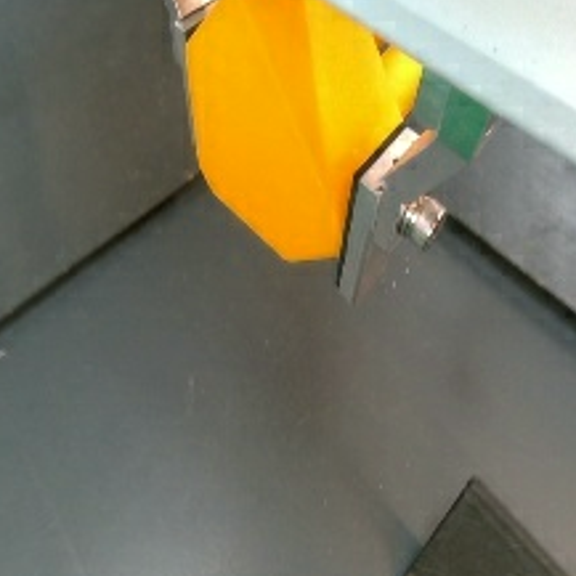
closest to cam between the spot at (508, 545) and the spot at (569, 484)? The spot at (508, 545).
How far off is the spot at (22, 375) from whoever took this picture? Approx. 8.2in.
So how far away from us is the spot at (25, 378) in this picture? Approx. 8.2in.
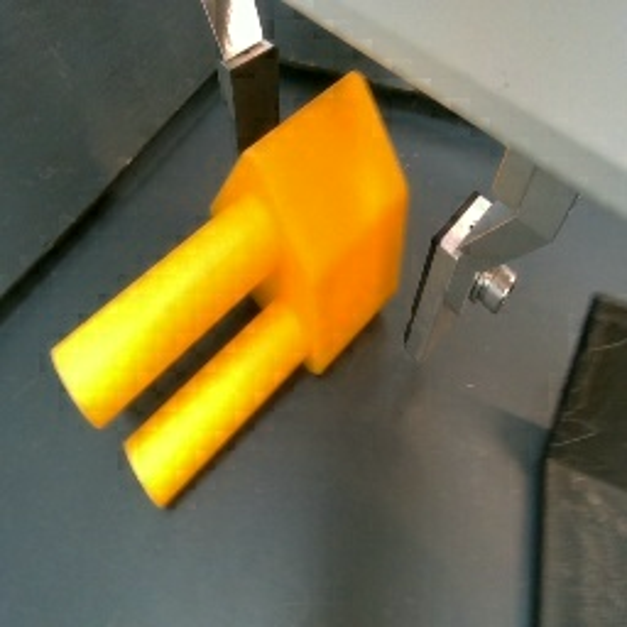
closest to cam between the spot at (444, 390) and the spot at (170, 439)? The spot at (170, 439).
How far off is the spot at (52, 187) from whoever took this picture? Approx. 6.8in.
So how far away from us is the spot at (145, 589) in this picture? Approx. 4.3in.
